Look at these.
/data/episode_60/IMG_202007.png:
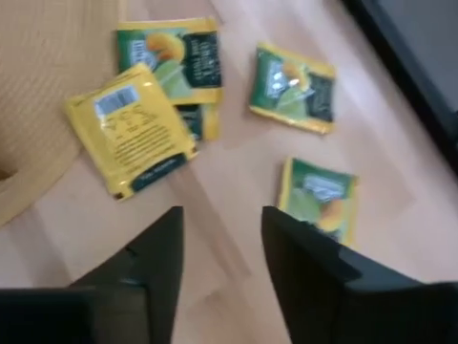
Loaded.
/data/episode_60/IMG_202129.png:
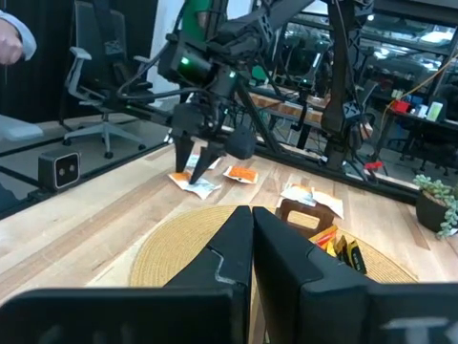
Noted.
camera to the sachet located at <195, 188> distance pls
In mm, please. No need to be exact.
537 mm.
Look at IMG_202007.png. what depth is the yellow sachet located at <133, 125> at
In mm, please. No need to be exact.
203 mm.
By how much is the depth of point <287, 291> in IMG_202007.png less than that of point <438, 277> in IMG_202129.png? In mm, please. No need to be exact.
353 mm.
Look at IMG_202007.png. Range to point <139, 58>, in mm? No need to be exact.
213 mm.
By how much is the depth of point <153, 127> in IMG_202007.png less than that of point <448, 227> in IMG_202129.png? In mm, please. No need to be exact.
346 mm.
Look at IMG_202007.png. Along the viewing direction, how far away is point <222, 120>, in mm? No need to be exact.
235 mm.
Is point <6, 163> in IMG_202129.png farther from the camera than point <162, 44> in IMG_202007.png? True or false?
True.
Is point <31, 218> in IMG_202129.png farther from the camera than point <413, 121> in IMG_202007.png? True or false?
True.
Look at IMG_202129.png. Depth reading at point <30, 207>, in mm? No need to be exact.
384 mm.
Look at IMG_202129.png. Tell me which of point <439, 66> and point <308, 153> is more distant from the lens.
Point <439, 66>.
